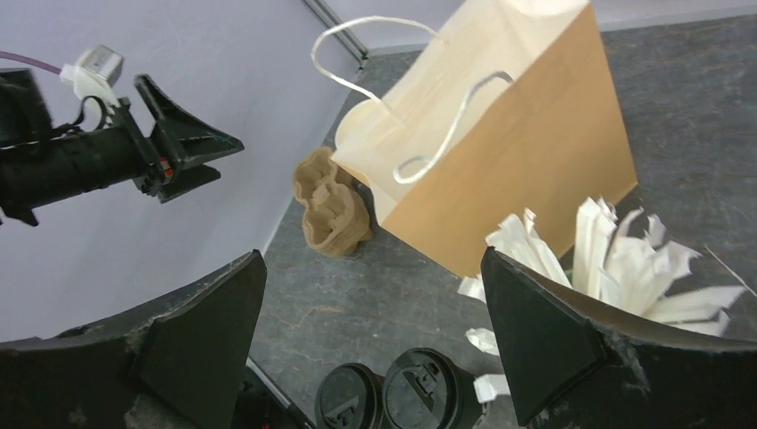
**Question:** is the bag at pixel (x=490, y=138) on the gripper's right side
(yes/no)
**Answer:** Yes

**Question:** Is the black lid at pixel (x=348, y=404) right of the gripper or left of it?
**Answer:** Left

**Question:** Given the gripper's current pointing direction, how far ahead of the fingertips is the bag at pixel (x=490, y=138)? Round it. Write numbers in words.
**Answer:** Fourteen centimetres

